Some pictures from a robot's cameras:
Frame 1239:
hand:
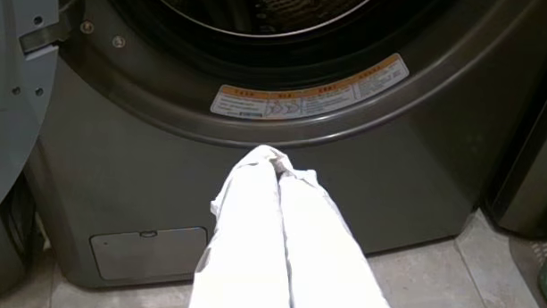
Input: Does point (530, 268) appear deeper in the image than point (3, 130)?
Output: yes
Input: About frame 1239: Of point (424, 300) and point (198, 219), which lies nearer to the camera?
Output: point (198, 219)
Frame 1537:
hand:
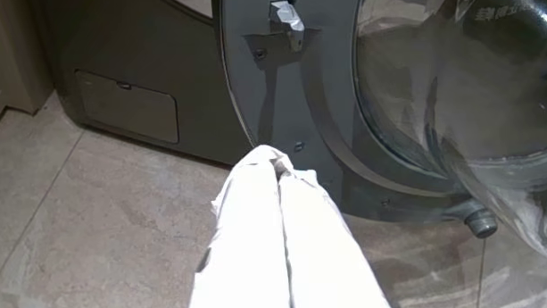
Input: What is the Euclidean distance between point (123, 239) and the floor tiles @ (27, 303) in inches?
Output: 6.7 inches
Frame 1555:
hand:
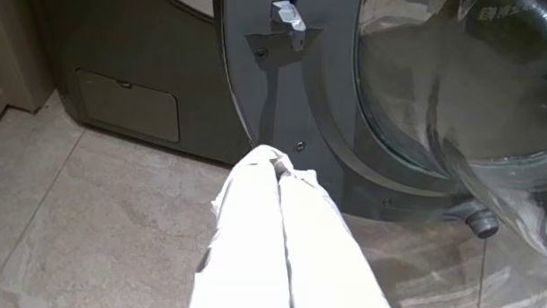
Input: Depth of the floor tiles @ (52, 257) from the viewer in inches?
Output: 34.1 inches
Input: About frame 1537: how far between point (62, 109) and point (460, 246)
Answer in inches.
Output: 28.5 inches
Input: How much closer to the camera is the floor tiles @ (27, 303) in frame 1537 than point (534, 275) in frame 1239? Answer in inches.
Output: 6.5 inches
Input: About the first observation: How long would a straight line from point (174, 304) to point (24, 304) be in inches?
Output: 9.4 inches
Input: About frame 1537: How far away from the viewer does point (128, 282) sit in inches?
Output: 33.5 inches
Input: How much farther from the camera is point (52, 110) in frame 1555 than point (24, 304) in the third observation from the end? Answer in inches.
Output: 6.4 inches
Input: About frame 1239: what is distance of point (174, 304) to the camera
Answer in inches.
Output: 35.3 inches
